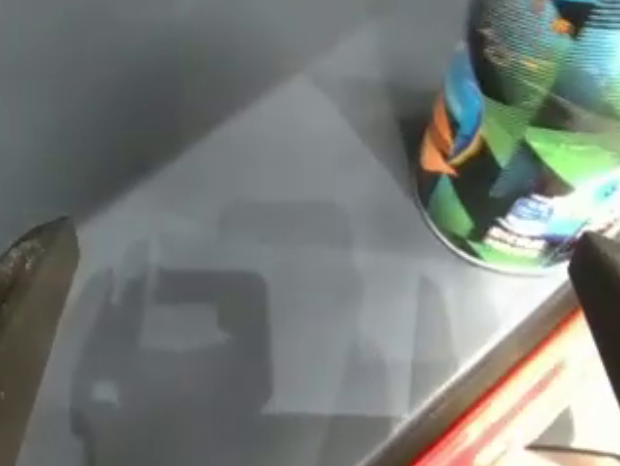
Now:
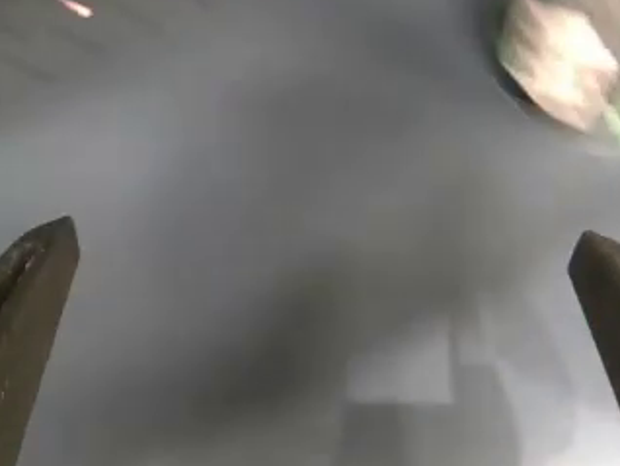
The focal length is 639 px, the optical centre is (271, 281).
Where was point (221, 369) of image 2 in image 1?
[19, 205]
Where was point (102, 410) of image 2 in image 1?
out of view
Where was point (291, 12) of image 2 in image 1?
out of view
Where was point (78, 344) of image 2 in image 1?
out of view
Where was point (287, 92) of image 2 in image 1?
out of view
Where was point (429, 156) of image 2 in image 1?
out of view
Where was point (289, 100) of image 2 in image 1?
out of view
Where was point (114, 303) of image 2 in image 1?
out of view
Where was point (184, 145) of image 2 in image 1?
out of view
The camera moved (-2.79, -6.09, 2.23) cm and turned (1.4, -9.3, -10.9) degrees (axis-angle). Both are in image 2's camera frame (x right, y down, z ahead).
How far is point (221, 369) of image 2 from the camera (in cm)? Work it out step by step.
In image 1: (19, 205)
Lens distortion: small
With the camera's turn undone = (19, 205) rotated by (-1.4, 9.3, 10.9) degrees = (149, 189)
Disparity in y = 189 - 369 = -180 px
Pixels from centre = 189 - 281 = -92 px
Depth = (focal length * move down - pixels from centre * move ahead) / disparity = (639 * (-6.09) - (-92) * 2.23) / (-180) = (-3891.51 - (-205.16)) / (-180) = -3686.35 / (-180) = 20.5 cm
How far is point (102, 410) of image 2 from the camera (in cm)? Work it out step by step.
In image 1: out of view, so can't triangulate
Estimated depth: about 20.2 cm
